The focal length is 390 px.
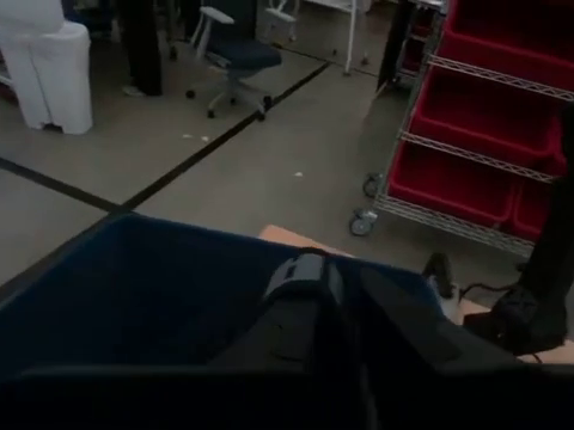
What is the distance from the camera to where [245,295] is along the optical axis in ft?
1.068

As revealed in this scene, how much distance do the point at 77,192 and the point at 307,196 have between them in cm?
121.9

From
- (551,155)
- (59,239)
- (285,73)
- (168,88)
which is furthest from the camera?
(285,73)

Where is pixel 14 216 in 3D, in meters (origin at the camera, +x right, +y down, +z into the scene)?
(-1.245, 0.009, 1.821)

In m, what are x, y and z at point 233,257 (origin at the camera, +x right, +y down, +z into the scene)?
(-0.042, 0.034, 0.314)

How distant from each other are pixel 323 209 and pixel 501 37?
1178mm

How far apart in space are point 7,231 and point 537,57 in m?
2.258

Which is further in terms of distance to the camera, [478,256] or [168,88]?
[168,88]

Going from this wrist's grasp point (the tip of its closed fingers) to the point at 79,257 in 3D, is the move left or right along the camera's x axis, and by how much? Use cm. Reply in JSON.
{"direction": "left", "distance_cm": 16.3}

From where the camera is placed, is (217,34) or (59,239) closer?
(59,239)

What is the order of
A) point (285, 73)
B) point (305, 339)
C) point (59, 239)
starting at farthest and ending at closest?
point (285, 73), point (59, 239), point (305, 339)

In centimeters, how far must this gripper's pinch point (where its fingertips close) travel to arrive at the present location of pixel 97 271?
24.8

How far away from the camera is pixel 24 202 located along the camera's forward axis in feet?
6.235

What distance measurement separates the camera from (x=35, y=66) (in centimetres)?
212.4

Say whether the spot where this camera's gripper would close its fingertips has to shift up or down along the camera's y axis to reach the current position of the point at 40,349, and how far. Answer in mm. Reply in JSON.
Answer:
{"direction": "down", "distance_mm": 66}

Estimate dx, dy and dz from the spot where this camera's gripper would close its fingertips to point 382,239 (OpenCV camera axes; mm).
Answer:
(502, 113, 1970)

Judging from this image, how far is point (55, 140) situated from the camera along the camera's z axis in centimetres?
234.9

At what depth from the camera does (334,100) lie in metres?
3.522

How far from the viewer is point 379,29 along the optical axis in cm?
473.2

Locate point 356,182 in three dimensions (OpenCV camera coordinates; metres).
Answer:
(0.456, -0.212, 2.497)

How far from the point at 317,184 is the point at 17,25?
173.9 centimetres

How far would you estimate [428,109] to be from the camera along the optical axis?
1.677 m

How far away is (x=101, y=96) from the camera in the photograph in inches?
113.69

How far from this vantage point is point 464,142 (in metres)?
1.580

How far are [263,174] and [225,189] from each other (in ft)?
0.939

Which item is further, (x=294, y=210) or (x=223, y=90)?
(x=223, y=90)

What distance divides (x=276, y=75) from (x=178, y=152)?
1.795m
